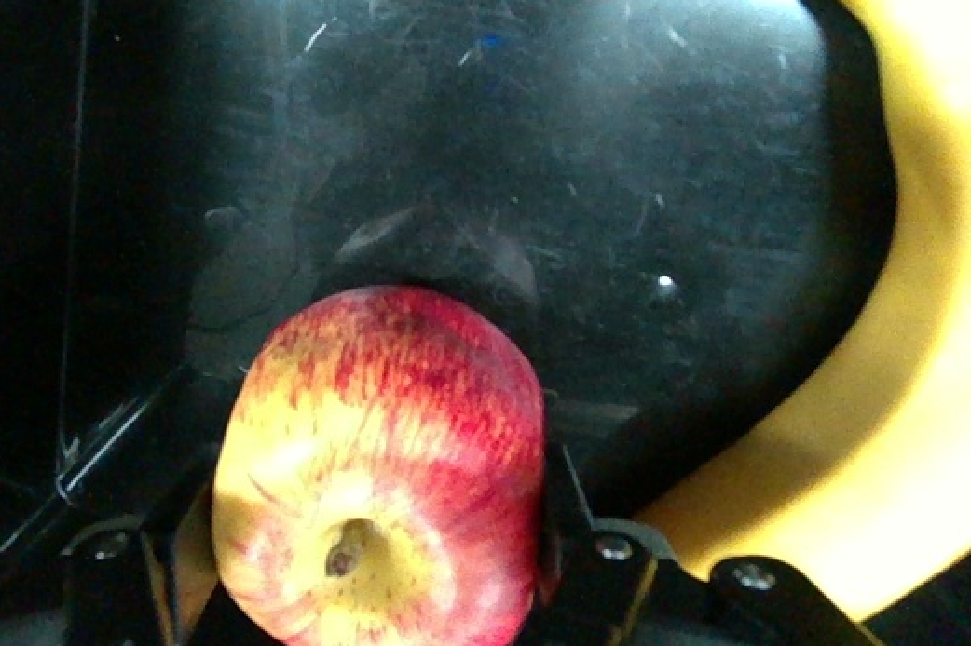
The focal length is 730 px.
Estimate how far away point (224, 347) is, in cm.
19.1
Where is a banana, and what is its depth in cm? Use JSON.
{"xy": [878, 471], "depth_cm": 13.7}
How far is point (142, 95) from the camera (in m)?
0.173
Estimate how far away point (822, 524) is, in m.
0.142
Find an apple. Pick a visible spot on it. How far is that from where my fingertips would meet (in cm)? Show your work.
Where the fingertips would meet: pixel (381, 500), depth ≈ 16.4 cm
Apple: pixel (381, 462), depth ≈ 12.2 cm
Forward = object depth - fingertip depth = 12.2 - 16.4 = -4.2 cm
Right of the fingertips ≈ 0.3 cm
Down from the fingertips ≈ -2.2 cm
Distance = sqrt(forward^2 + right^2 + down^2) = sqrt((-4.2)^2 + 0.3^2 + (-2.2)^2) = 4.8 cm
